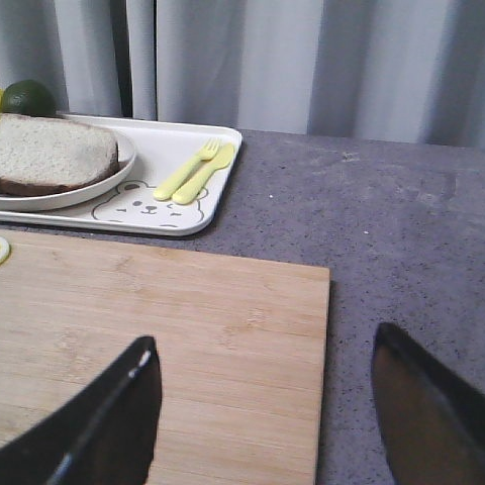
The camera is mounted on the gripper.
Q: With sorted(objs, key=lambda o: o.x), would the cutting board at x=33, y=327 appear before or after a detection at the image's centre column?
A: Before.
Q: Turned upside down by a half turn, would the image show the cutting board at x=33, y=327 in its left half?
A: No.
